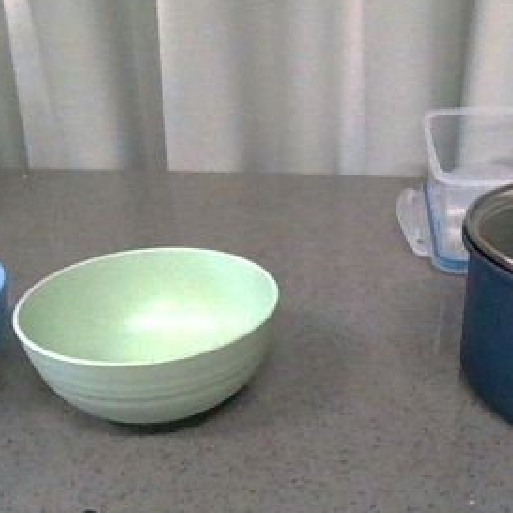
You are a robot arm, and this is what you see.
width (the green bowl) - 125 mm
